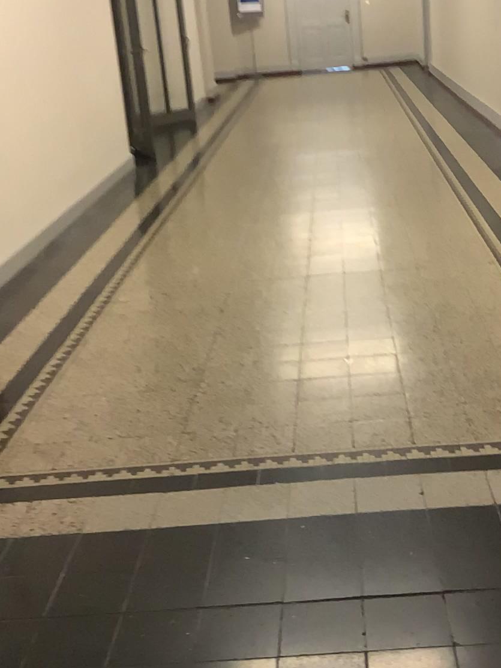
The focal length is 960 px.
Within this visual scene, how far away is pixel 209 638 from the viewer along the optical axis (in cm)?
239

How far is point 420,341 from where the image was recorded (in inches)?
161

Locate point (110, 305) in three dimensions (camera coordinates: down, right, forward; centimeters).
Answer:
(-15, -71, 494)

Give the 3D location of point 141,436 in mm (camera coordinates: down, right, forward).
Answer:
(356, -382, 3483)

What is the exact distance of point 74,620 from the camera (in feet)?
8.29

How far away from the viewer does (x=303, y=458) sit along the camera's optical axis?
10.5ft

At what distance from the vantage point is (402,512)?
9.31ft

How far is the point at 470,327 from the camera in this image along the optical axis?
13.8ft

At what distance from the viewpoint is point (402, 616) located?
2.38 m

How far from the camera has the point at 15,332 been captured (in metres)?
4.74

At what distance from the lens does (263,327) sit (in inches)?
173
